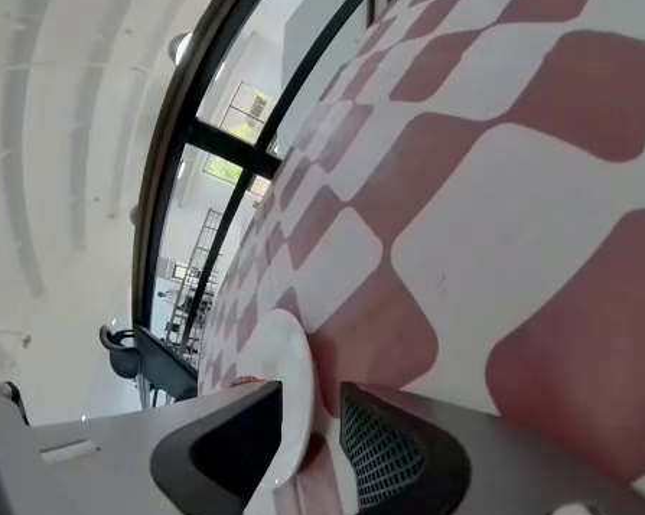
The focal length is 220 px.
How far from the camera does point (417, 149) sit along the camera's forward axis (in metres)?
0.126

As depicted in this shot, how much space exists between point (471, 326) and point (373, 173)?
12.4 cm

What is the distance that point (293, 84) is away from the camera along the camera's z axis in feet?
1.350

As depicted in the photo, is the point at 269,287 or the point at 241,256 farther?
the point at 241,256

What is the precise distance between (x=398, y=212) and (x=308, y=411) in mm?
133

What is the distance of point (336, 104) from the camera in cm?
27.7

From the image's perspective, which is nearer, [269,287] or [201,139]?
[269,287]

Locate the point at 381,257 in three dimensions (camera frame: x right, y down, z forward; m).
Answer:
(0.034, 0.000, 0.125)

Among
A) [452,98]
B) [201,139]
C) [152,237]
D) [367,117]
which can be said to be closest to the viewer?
[452,98]

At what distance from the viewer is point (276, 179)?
0.418 meters

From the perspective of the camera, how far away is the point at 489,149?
0.085m

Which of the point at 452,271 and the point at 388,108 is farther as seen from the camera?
the point at 388,108

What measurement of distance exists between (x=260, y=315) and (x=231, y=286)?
0.786ft

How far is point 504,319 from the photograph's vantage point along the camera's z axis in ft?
0.207

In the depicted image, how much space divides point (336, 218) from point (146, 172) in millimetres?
516

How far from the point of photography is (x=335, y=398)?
0.114m

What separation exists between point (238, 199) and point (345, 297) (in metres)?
0.500

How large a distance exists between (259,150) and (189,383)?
2.450ft

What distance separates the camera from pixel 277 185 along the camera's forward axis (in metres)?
0.391

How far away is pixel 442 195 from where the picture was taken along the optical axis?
10.2cm

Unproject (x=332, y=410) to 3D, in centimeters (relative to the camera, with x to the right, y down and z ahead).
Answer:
(0.7, 9.0, 11.1)

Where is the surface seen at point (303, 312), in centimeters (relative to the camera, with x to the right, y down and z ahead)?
(-1.5, 4.5, 17.4)

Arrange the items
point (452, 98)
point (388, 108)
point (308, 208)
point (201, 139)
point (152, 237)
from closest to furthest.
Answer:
point (452, 98)
point (388, 108)
point (308, 208)
point (201, 139)
point (152, 237)
